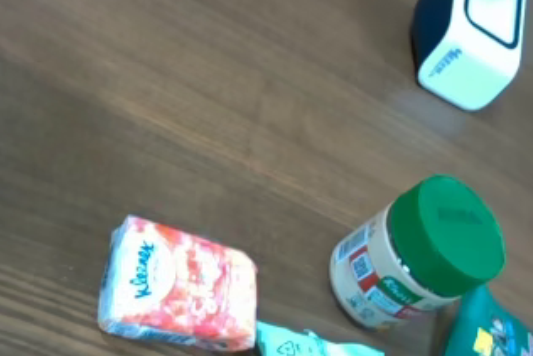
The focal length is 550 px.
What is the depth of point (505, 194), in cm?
51.2
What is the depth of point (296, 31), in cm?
46.0
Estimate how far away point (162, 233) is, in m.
0.263
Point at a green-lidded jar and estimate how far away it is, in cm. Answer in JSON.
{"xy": [424, 252], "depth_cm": 28.4}
